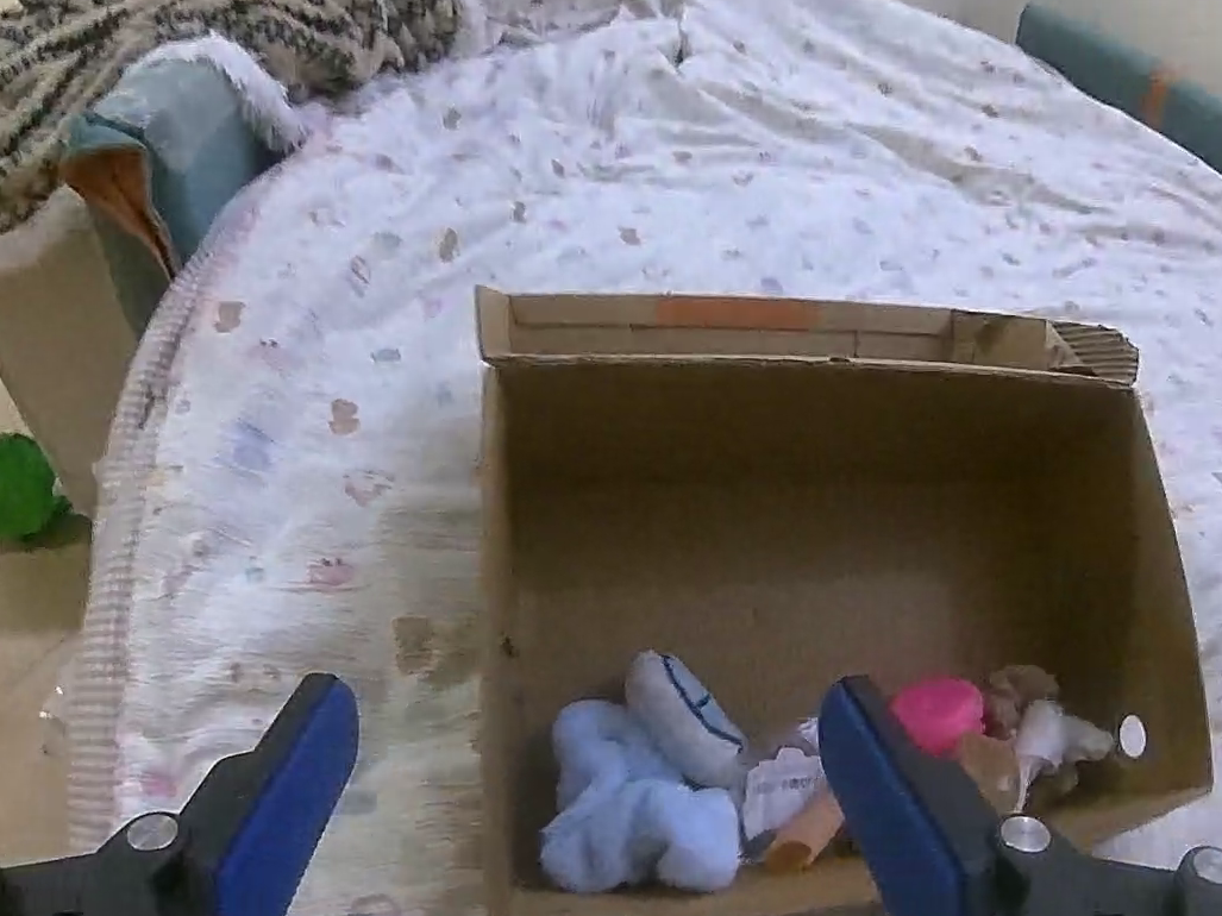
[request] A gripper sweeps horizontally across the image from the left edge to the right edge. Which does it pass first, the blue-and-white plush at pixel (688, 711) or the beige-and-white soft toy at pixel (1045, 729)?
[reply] The blue-and-white plush.
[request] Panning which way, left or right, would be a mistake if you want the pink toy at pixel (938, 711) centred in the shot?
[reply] Left.
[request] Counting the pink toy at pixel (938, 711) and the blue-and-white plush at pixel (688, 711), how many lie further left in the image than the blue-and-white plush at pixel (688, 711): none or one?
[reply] None.
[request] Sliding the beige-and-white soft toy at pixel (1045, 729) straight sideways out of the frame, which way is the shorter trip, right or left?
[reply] Right.
